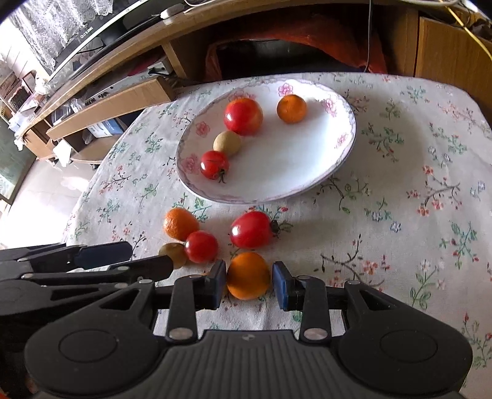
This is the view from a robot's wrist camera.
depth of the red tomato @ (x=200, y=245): 18.4 cm.
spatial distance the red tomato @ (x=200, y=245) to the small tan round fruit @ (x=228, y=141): 10.8 cm.
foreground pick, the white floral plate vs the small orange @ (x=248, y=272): The small orange.
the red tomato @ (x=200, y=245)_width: 2.8 cm.
